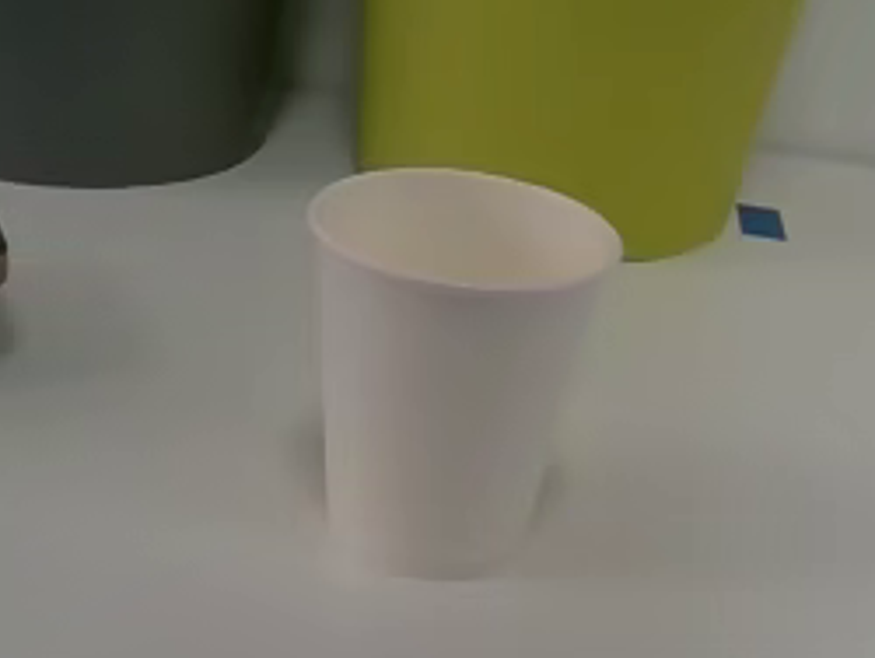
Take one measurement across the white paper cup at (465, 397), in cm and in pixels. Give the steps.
True size ≈ 9.9 cm
Opposite edges: (465, 173), (465, 572)
Apparent size = 572 − 173 = 399 px
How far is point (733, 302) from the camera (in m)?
0.504
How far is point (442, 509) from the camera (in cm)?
32.3
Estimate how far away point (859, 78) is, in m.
0.649
